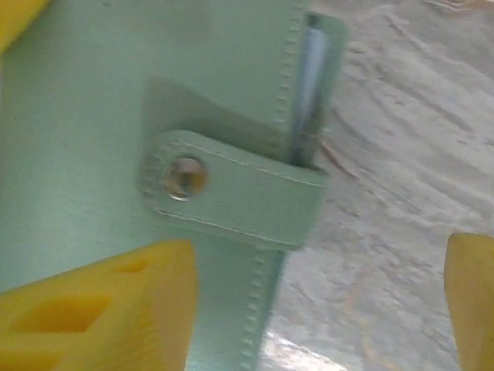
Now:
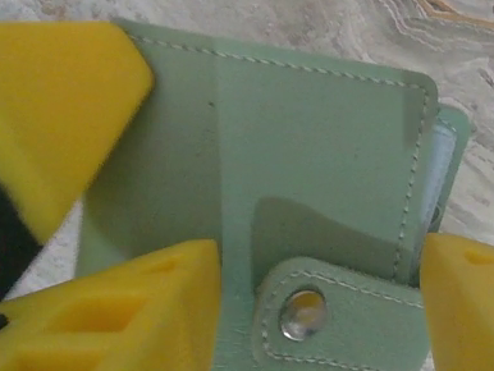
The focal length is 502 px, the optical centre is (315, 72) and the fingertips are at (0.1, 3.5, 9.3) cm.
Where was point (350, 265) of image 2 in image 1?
[227, 140]
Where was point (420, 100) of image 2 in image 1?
[291, 3]
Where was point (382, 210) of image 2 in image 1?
[258, 97]
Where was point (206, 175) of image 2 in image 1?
[102, 63]
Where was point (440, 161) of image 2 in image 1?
[315, 59]
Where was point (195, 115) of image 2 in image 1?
[94, 15]
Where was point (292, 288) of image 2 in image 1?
[174, 154]
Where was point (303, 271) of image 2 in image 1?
[184, 142]
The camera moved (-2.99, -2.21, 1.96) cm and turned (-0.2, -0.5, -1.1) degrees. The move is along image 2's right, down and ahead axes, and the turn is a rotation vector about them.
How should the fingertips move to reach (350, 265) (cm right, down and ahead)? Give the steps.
In image 1: (227, 140)
Lens distortion: small
With the camera's turn undone = (227, 140) rotated by (0.2, 0.5, 1.1) degrees = (230, 136)
Disparity in y = 136 - 265 = -129 px
Pixels from centre = 136 - 72 = 64 px
Depth = (focal length * move down - pixels from centre * move ahead) / disparity = (502 * (-2.21) - 64 * 1.96) / (-129) = (-1109.42 - 125.44) / (-129) = -1234.86 / (-129) = 9.6 cm
Right of the camera = (x - centre x) * depth / focal length = (350 - 315) * 9.6 / 502 = 0.7 cm
Down from the camera = (y - centre y) * depth / focal length = (265 - 72) * 9.6 / 502 = 3.7 cm
From the fingertips = (right, down, depth) - fingertips = (0.7, 3.7, 9.6) - (0.1, 3.5, 9.3) = (0.6, 0.2, 0.3) cm
If I closed now, would that point be between the fingertips? yes
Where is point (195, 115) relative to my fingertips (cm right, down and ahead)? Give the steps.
In image 1: (94, 15)
Lens distortion: small
With the camera's turn undone = (94, 15) rotated by (0.2, 0.5, 1.1) degrees = (100, 9)
Disparity in y = 9 - 115 = -106 px
Pixels from centre = 9 - 72 = -63 px
Depth = (focal length * move down - pixels from centre * move ahead) / disparity = (502 * (-2.21) - (-63) * 1.96) / (-106) = (-1109.42 - (-123.48)) / (-106) = -985.94 / (-106) = 9.3 cm
Right of the camera = (x - centre x) * depth / focal length = (195 - 315) * 9.3 / 502 = -2.2 cm
Down from the camera = (y - centre y) * depth / focal length = (115 - 72) * 9.3 / 502 = 0.8 cm
From the fingertips = (right, down, depth) - fingertips = (-2.2, 0.8, 9.3) - (0.1, 3.5, 9.3) = (-2.3, -2.7, 0.0) cm
If I closed now, would that point be between the fingertips? no
